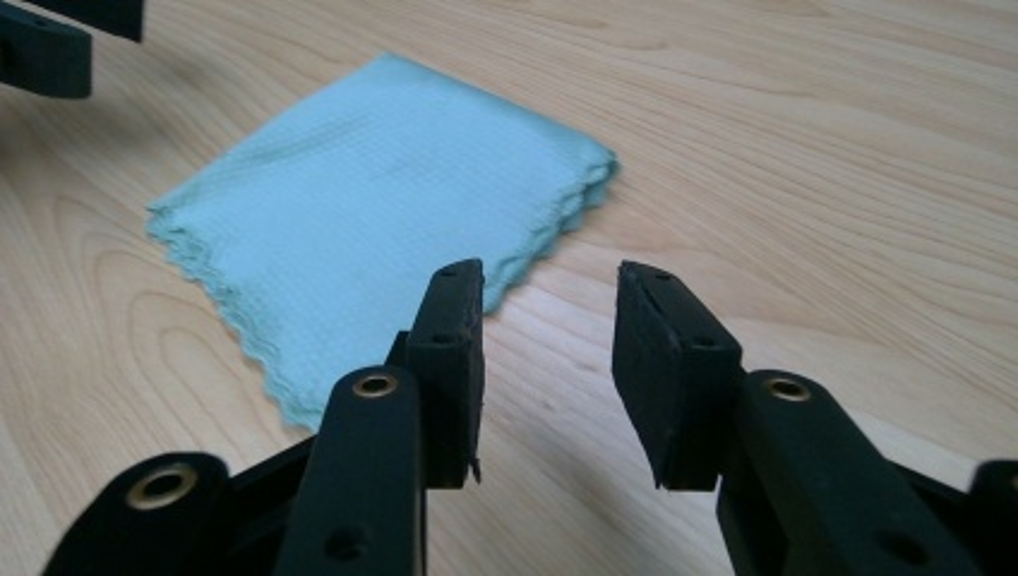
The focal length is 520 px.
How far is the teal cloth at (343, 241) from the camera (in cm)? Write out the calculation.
Real size ≈ 12.7 cm
Edge pixels: (228, 321), (531, 112)
Size in the image = √((531 − 228)² + (321 − 112)²) = 368 px
Depth = focal length × real size ÷ size in the image = 520 × 12.7 ÷ 368 = 17.9 cm
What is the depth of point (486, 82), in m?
0.229
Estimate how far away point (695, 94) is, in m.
0.212
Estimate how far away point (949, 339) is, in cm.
14.0
